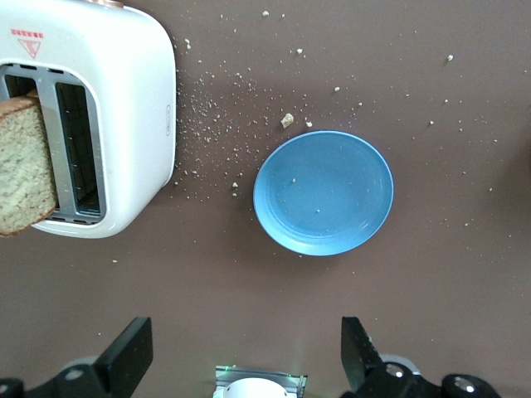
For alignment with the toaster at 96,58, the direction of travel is left.
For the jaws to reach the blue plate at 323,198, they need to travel ninety-three millimetres right, forty millimetres up and three hundred twenty millimetres forward.
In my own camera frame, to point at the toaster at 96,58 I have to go up.
